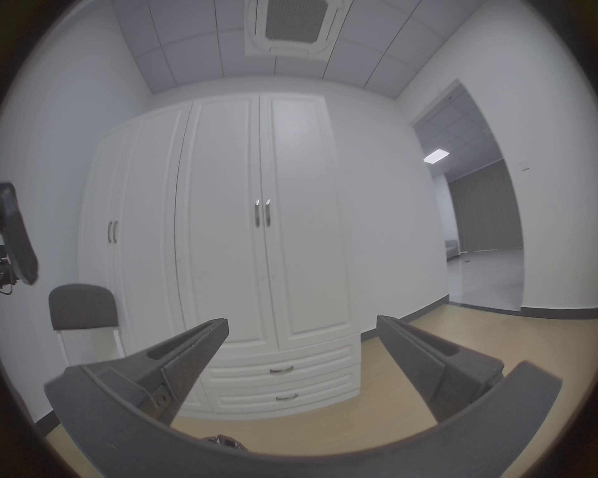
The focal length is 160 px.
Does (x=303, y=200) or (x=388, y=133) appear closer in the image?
(x=303, y=200)

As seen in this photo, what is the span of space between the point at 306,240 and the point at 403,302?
1342 mm

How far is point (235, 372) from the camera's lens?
56.8cm

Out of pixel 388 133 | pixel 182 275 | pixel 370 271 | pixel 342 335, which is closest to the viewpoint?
pixel 182 275

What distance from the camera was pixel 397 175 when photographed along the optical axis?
4.831ft

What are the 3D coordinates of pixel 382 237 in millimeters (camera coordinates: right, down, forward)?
(756, -13, 1360)

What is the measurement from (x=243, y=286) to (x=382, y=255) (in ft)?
3.978

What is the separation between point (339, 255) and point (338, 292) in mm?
170

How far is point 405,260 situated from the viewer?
139.8 cm

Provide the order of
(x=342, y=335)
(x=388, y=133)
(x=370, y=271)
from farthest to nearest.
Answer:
(x=388, y=133) → (x=370, y=271) → (x=342, y=335)

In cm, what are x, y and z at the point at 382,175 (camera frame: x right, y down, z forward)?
(82.4, -62.8, 142.5)

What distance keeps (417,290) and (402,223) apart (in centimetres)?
72.1

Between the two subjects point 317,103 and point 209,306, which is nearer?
point 209,306

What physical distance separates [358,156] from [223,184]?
1.293 meters

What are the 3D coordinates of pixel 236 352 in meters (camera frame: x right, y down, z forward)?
(-0.271, 0.490, 0.583)

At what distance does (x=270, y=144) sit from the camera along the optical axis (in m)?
0.698

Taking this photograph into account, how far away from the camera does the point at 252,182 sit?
66.8cm

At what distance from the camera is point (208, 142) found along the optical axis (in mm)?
645

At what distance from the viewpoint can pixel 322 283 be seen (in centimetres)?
68.5

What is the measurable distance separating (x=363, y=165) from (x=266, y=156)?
42.50 inches

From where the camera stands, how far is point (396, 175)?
1.471 metres

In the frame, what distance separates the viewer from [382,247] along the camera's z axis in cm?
135.3

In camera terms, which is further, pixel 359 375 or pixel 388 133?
pixel 388 133
